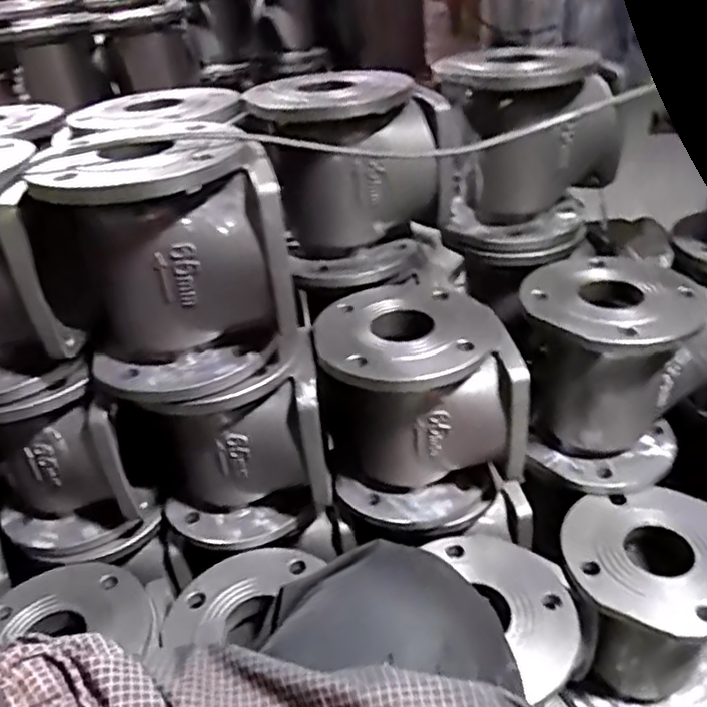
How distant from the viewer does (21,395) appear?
0.587m

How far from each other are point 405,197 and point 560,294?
0.642ft

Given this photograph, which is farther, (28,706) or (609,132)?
(609,132)

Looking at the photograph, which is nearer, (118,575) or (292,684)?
(292,684)

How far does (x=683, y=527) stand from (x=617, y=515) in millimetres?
62

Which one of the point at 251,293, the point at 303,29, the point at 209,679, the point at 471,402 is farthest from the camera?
the point at 303,29

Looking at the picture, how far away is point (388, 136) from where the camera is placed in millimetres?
662

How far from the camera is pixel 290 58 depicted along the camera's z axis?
153.9 centimetres

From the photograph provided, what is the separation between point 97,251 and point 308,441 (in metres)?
0.253

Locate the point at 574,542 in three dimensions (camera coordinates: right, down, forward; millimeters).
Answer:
(220, 188, 650)

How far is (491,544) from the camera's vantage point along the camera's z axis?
66.6 centimetres

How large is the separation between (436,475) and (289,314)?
0.791 ft

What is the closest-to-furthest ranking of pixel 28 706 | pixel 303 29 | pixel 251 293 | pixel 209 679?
1. pixel 28 706
2. pixel 209 679
3. pixel 251 293
4. pixel 303 29

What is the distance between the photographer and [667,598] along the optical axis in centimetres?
59.0

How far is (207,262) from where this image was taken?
53.5 centimetres

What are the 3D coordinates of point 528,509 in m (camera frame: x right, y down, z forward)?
(0.196, 0.174, 0.730)

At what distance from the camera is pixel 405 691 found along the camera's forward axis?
0.759 feet

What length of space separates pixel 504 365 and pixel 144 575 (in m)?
0.430

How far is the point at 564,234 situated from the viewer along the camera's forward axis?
759 mm

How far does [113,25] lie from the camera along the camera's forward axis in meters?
1.139

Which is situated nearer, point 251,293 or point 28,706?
point 28,706

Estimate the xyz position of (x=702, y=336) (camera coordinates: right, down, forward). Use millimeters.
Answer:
(356, -17, 665)

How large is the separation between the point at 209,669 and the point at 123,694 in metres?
0.034
